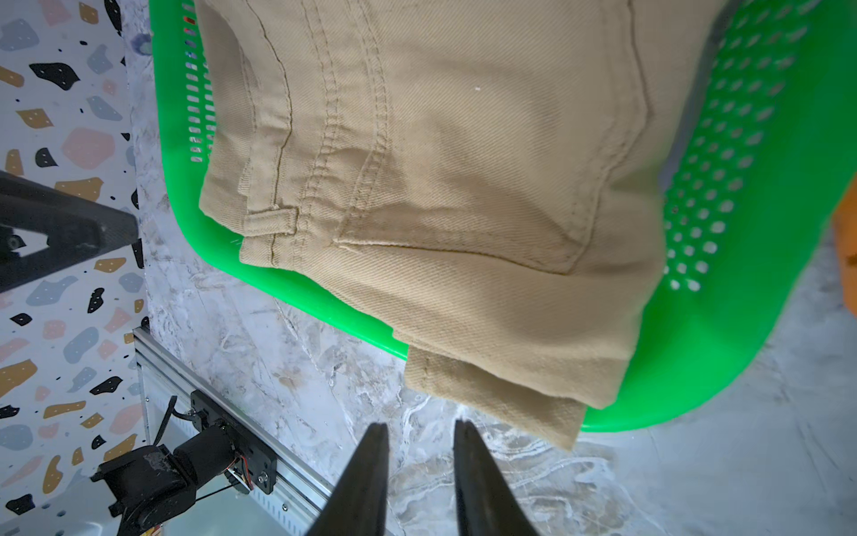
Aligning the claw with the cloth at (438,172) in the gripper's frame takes 0.3 inches to the right and 2.4 inches up.
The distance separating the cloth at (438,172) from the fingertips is 4.2 inches.
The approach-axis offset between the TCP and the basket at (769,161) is 1.5 inches.
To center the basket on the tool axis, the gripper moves 4.4 inches to the right and 2.9 inches up.
